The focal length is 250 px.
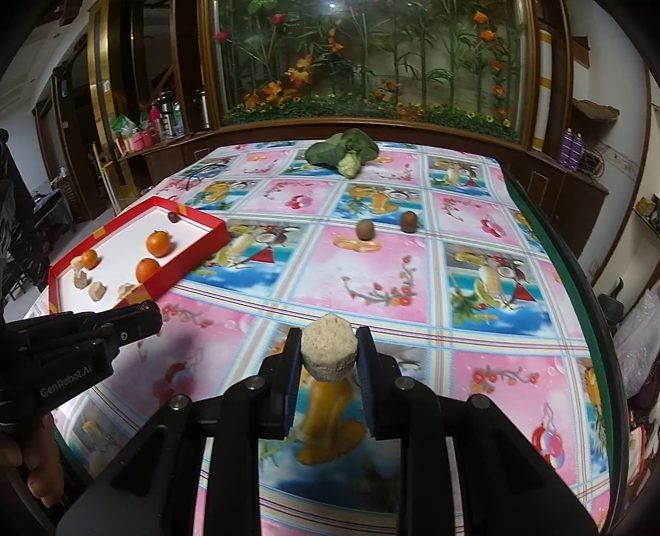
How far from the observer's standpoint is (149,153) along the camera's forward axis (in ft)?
4.21

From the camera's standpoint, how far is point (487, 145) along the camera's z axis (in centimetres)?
95.1

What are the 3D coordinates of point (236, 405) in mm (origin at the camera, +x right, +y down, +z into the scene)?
(-26, 38, 62)

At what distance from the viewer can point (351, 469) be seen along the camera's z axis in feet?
0.38

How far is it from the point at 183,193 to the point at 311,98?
3.452ft

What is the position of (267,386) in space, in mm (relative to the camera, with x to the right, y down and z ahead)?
(-18, 36, 72)

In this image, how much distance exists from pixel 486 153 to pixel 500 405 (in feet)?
4.20

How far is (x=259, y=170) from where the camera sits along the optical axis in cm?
50.2

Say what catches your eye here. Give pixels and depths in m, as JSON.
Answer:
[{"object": "leafy green vegetable", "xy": [342, 150], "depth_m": 0.414}, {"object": "pale beige chunk", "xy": [328, 351], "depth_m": 0.103}]

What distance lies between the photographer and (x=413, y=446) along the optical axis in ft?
0.15

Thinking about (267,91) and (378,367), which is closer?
(378,367)

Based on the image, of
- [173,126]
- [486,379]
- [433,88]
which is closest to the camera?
[486,379]

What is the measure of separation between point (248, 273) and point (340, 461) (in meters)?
0.19

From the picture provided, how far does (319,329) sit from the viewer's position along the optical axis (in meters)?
0.10

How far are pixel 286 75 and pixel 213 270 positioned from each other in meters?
1.29

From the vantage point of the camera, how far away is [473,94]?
35.46 inches

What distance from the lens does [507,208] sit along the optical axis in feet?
1.16

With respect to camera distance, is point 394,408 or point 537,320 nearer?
point 394,408
